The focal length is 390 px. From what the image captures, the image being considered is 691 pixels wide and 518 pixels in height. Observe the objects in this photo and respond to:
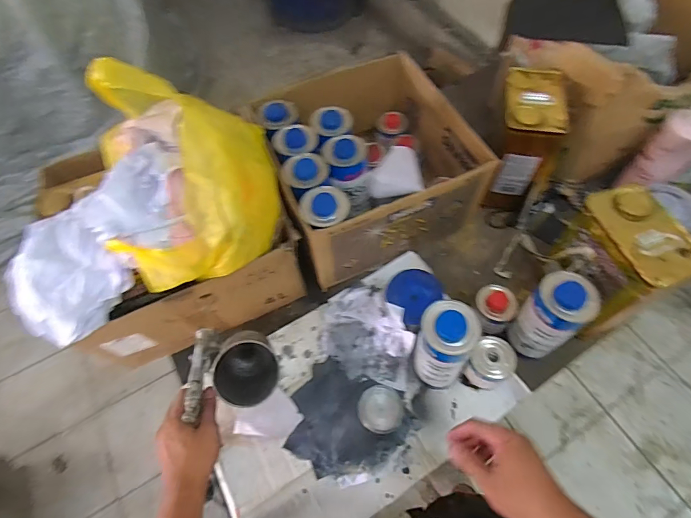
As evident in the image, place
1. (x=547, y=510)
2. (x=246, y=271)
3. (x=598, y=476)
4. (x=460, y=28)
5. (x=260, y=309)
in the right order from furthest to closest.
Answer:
(x=460, y=28), (x=598, y=476), (x=260, y=309), (x=246, y=271), (x=547, y=510)

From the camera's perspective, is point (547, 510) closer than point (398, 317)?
Yes

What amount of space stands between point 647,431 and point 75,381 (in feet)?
6.301

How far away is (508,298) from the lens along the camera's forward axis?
70.4cm

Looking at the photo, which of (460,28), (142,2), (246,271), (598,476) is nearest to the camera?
(246,271)

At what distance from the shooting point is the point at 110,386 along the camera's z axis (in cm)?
136.8

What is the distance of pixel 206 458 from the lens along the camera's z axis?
0.478 m

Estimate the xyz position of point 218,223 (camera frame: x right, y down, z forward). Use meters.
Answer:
(-0.171, -0.048, 0.523)

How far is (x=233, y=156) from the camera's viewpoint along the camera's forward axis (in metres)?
0.577

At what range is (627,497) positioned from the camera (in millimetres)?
1175

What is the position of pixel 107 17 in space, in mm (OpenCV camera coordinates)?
(-903, -919, 1465)

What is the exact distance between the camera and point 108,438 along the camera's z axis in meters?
1.297

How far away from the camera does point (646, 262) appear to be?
0.537 m

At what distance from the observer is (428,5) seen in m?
2.033

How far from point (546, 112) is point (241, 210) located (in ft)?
1.853

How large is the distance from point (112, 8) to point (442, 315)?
66.94 inches

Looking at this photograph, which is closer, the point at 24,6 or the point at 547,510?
the point at 547,510

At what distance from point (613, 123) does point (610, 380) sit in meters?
1.003

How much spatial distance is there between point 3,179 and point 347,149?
184.6cm

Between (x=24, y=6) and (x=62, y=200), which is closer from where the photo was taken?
(x=62, y=200)

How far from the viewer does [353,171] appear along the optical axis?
28.67 inches

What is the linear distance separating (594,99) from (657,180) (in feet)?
0.763

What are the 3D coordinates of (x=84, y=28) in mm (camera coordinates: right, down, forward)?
(-977, -864, 1449)
